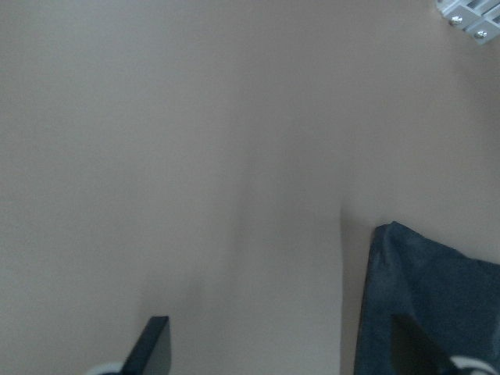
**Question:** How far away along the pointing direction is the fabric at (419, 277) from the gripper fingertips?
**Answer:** 9.9 cm

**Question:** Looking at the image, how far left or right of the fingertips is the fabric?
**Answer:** right 10.8 cm

